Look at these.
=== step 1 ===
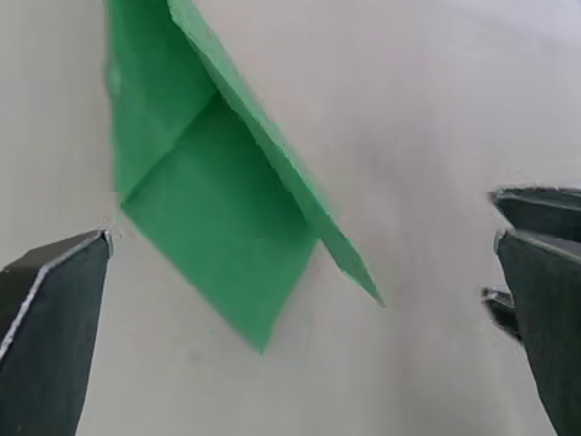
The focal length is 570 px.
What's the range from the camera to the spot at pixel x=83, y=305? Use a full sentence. The camera sees the spot at pixel x=83, y=305 at a depth of 8.8 cm.
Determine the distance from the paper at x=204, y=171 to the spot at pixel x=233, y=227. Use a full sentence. The paper at x=204, y=171 and the spot at pixel x=233, y=227 sit about 2.2 cm from each other.
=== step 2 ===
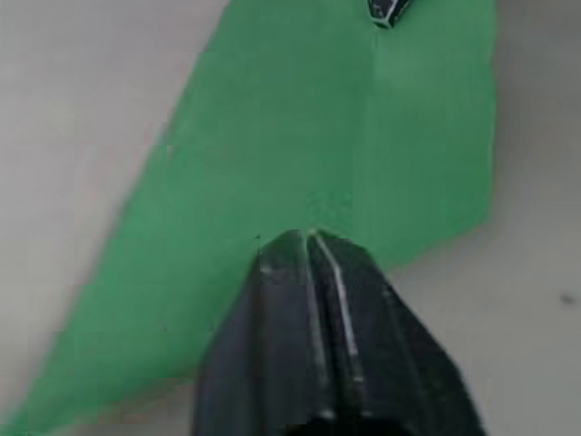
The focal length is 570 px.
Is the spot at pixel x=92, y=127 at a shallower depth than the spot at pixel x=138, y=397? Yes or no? no
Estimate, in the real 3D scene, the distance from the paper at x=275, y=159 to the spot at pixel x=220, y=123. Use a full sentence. Measured point to point, the paper at x=275, y=159 and the spot at pixel x=220, y=123 are 1.6 cm apart.
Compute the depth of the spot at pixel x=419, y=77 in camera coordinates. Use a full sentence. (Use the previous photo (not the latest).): The estimated depth of the spot at pixel x=419, y=77 from the camera is 31.8 cm.
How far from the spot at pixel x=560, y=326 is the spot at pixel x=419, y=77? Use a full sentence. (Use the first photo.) The spot at pixel x=560, y=326 lies at a distance from the spot at pixel x=419, y=77 of about 25.4 cm.
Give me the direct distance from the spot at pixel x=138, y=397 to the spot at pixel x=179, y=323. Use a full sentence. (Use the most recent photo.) distance from the spot at pixel x=138, y=397 to the spot at pixel x=179, y=323 is roughly 1.4 cm
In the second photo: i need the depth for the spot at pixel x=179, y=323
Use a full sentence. From where the picture was taken, the spot at pixel x=179, y=323 is about 9.8 cm away.
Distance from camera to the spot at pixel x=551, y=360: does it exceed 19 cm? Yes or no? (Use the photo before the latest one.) no
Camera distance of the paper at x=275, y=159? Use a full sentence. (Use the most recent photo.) Measured from the camera, the paper at x=275, y=159 is 12.3 cm away.
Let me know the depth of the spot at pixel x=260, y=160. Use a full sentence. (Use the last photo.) The estimated depth of the spot at pixel x=260, y=160 from the camera is 12.3 cm.
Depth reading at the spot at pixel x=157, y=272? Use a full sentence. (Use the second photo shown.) The camera depth at the spot at pixel x=157, y=272 is 10.4 cm.
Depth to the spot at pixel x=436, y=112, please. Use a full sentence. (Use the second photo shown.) In camera coordinates, the spot at pixel x=436, y=112 has a depth of 14.0 cm.
